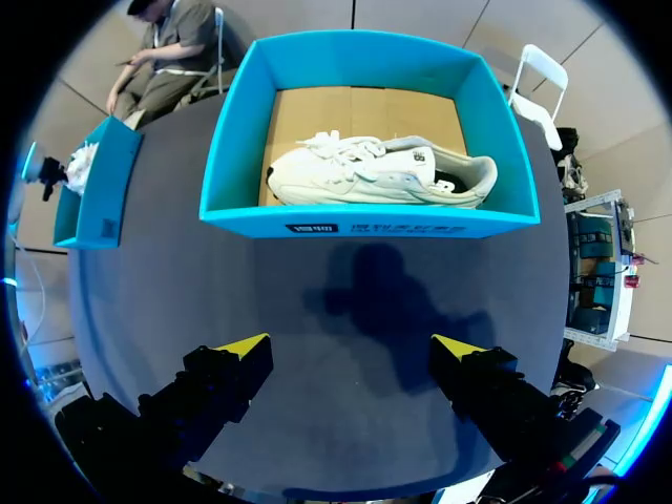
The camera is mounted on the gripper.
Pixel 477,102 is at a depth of 26.0 centimetres.
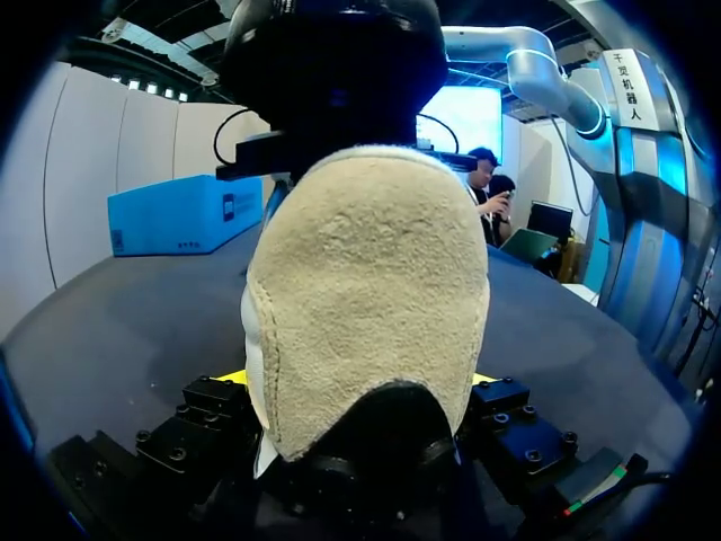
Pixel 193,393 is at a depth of 5.9 centimetres.
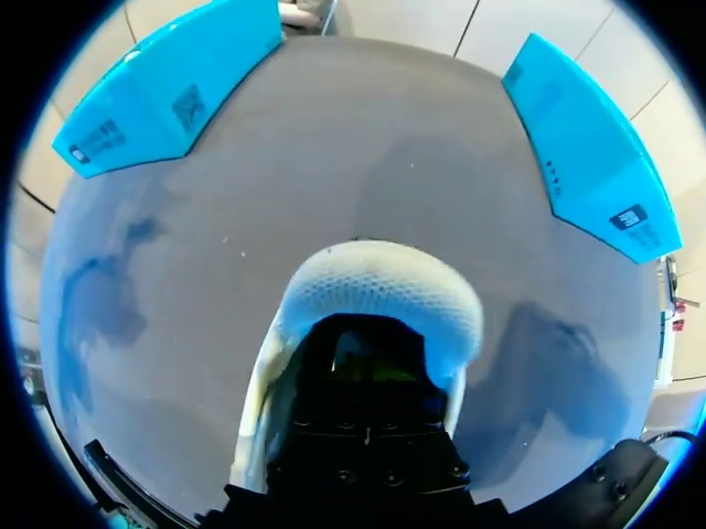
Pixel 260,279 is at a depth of 15.1 centimetres.
